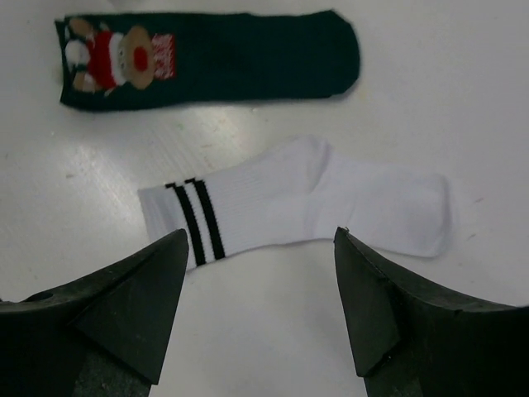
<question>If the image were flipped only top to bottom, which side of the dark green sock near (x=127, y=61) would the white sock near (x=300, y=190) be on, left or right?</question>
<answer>right</answer>
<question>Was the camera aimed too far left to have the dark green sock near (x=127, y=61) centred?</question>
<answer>no</answer>
